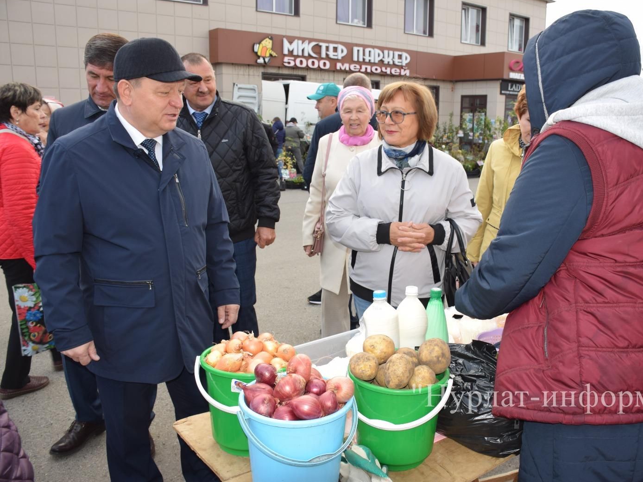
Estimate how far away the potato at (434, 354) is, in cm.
184.9
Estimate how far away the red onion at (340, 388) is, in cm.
165.4
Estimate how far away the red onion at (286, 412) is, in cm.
152.1
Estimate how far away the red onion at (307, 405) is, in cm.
151.3
